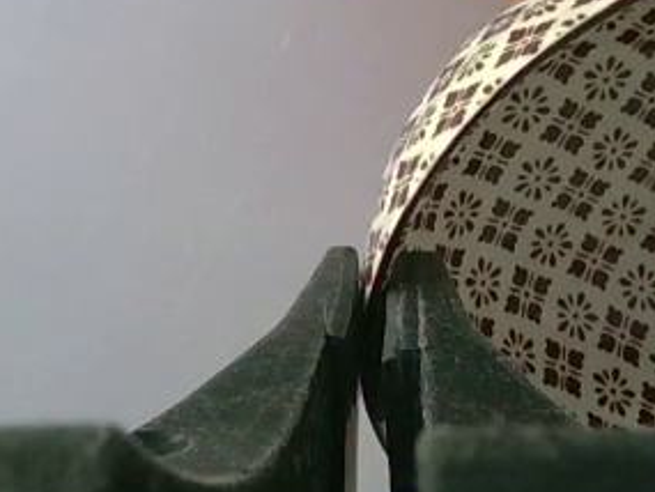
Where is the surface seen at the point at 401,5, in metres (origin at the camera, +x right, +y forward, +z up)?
(0.054, 0.653, 0.177)

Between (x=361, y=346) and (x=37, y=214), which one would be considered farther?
(x=37, y=214)

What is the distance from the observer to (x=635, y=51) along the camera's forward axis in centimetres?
16.3

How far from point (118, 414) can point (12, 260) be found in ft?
0.382

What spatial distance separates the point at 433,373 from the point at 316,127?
1.804 ft

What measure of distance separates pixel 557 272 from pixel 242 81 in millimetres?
466

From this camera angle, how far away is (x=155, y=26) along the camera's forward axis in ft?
2.009

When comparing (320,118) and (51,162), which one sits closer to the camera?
(51,162)

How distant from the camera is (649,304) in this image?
7.51 inches

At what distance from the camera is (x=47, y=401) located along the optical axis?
0.587 metres

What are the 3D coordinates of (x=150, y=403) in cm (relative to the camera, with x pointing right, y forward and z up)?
(-11.1, 60.0, -9.8)

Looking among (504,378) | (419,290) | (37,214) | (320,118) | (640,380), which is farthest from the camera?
(320,118)

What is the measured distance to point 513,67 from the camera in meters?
0.124

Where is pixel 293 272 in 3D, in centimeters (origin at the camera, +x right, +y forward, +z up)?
(-2.2, 62.5, -1.7)

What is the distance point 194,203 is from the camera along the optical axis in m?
0.613

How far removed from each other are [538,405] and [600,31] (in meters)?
0.098

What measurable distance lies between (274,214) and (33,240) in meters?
0.153

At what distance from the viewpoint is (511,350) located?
0.181 m

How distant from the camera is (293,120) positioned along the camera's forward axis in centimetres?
63.0

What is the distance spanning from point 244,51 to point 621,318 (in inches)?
18.74

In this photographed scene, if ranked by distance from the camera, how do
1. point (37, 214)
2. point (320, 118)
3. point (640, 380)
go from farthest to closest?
1. point (320, 118)
2. point (37, 214)
3. point (640, 380)

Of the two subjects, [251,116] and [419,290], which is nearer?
[419,290]

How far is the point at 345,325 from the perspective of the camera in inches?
4.38
